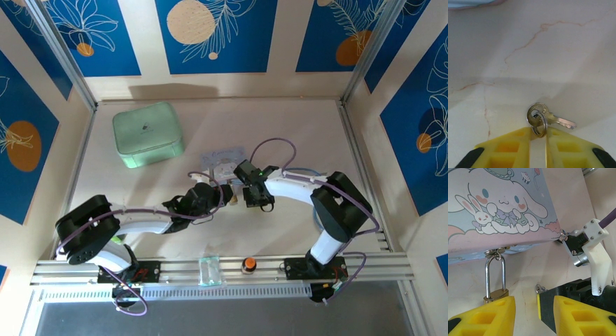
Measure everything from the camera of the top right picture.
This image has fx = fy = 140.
Centering the tool tip on the key seen at 548,117 calls for a sideways translation of 0.6 centimeters right.
To line the gripper up with the key seen at 548,117 in its own frame, it must move 1.2 centimeters up.
